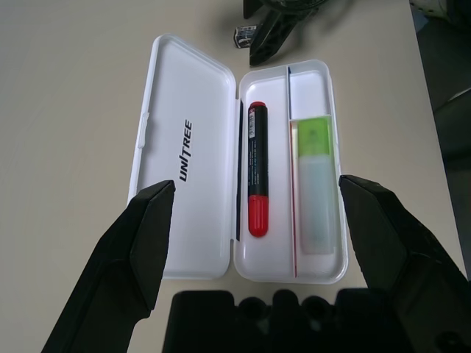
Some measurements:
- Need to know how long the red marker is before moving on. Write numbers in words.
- One hundred twenty-four millimetres.
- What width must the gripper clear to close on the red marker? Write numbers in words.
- Sixteen millimetres.
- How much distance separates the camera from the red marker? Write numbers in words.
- Two hundred sixty-eight millimetres.
